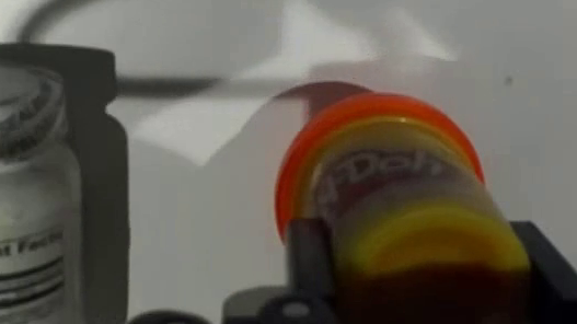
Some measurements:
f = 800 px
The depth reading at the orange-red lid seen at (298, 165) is 20 centimetres.
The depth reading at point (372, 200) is 15 centimetres.
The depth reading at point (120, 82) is 21 centimetres.
